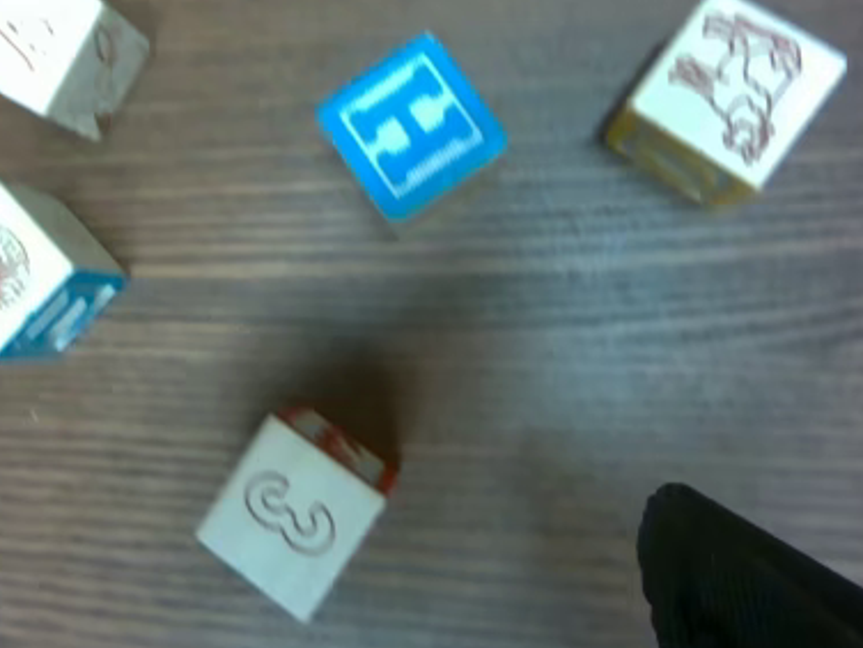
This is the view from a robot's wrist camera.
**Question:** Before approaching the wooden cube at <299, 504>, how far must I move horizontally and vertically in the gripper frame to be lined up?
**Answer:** Left 0.6 cm, down 4.1 cm

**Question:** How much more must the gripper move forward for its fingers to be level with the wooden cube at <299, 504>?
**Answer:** About 4.6 cm

